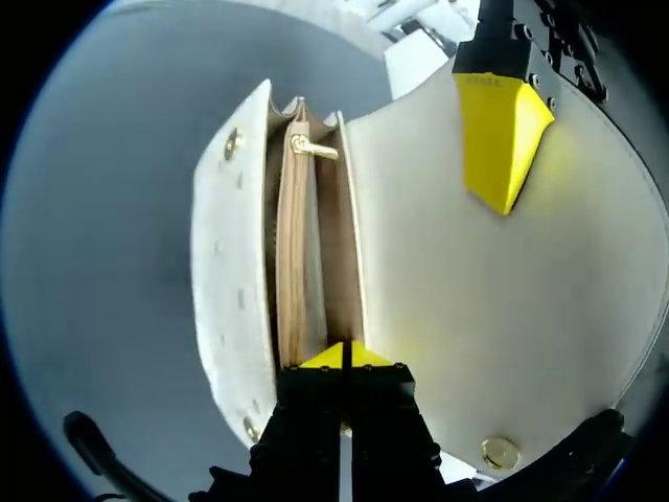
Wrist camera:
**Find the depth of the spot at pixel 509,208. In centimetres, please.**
Approximately 5.6 cm

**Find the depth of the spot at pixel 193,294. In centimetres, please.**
Approximately 15.3 cm

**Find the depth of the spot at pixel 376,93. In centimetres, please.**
Approximately 35.9 cm

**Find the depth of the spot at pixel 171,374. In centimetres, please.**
Approximately 13.4 cm

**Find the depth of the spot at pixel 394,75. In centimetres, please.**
Approximately 38.6 cm

